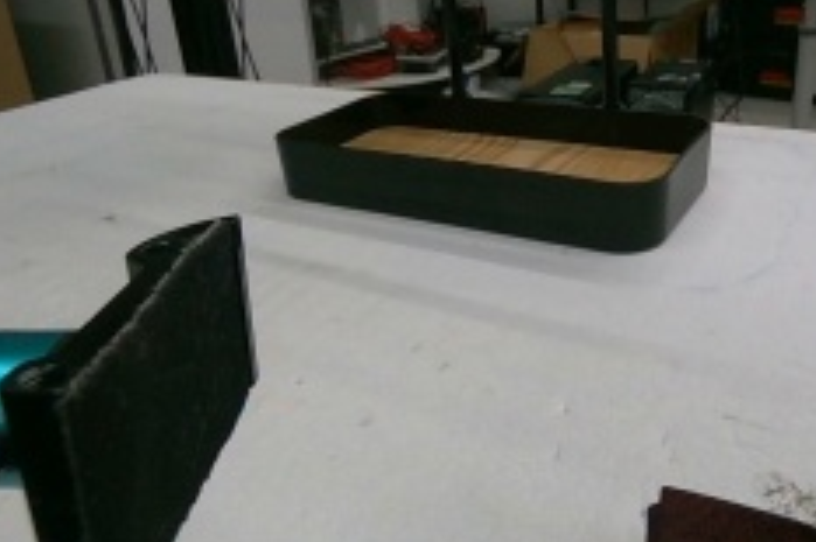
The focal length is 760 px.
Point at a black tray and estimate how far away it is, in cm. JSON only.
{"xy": [618, 215], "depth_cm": 29.4}
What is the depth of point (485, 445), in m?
0.20
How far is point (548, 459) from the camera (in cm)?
19.4
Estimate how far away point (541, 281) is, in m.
0.28
